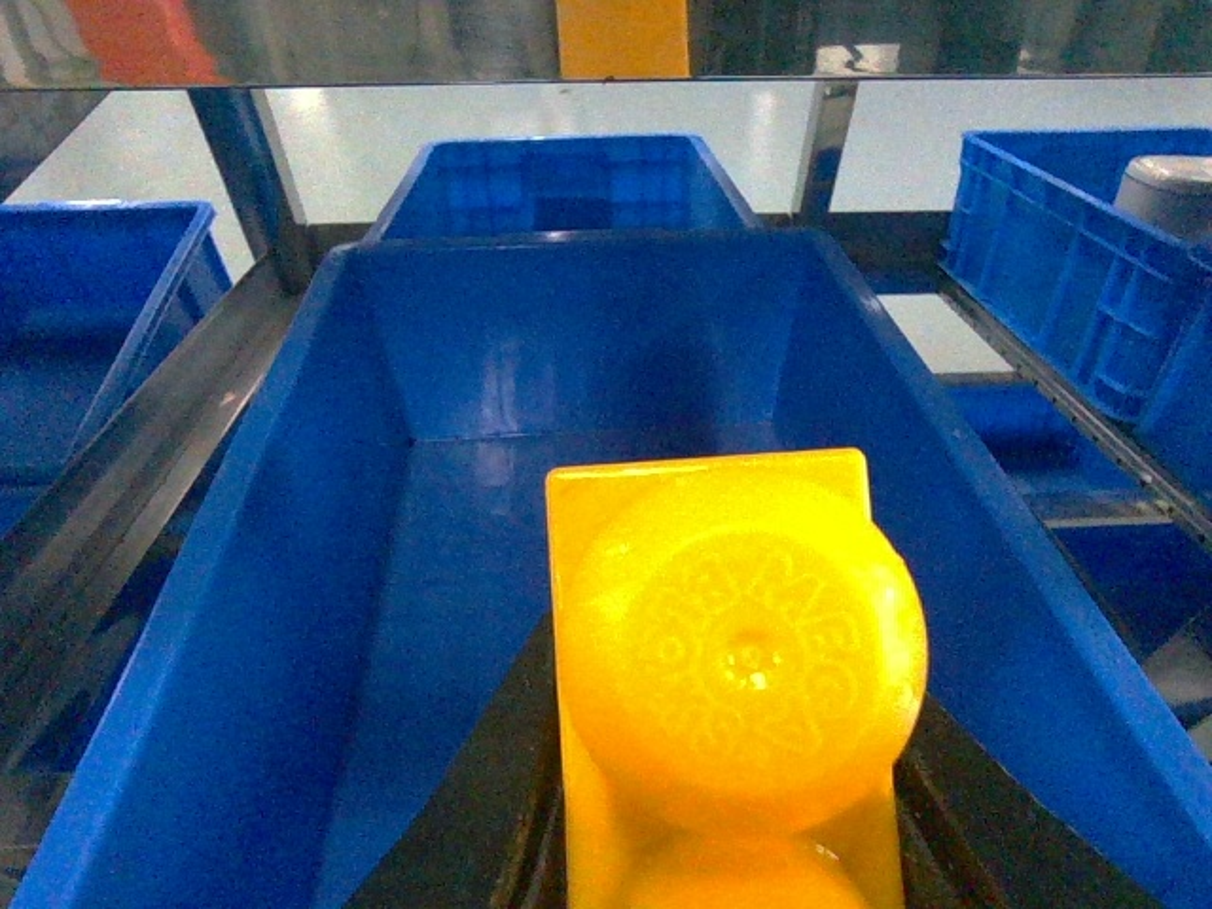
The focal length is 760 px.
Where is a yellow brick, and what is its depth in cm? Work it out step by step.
Pixel: (730, 663)
Edge pixels: (556, 697), (927, 675)
Span in the image = sqrt((927 - 556)^2 + (697 - 675)^2) = 372 px
Physical span ≈ 3.2 cm
Distance from the camera = focal length * physical span / span in the image = 760 * 3.2 / 372 = 6.5 cm
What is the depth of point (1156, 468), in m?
0.642
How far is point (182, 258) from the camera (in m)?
0.915
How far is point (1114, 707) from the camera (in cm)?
25.4
